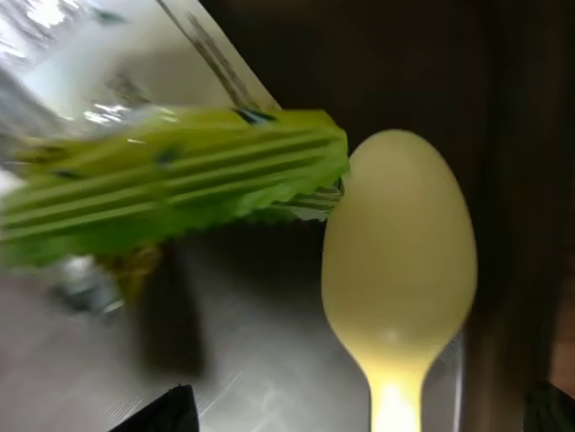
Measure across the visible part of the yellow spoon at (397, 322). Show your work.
Physical span ≈ 2.8 cm
Opposite edges: (331, 322), (462, 322)
Span in the image = 462 - 331 = 131 px
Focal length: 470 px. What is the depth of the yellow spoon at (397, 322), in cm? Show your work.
Depth = focal length · physical span / span in the image = 470 · 2.8 / 131 = 10.0 cm
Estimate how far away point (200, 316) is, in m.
0.100
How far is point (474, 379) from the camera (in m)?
0.113
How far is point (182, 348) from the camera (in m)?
0.101
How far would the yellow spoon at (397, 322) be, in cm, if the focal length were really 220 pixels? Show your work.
Depth = focal length · physical span / span in the image = 220 · 2.8 / 131 = 4.7 cm
